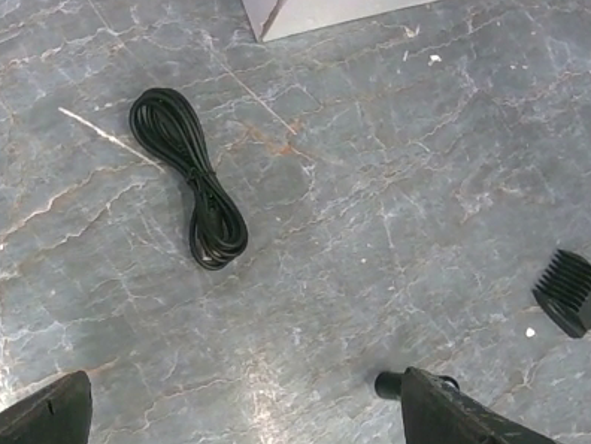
Q: By how much should the gripper move forward to bring its tips level with the box at (281, 9)?
A: 0.27 metres
Q: Give the horizontal offset in the image from the fingertips to the box at (281, 9).
A: 0.02 metres right
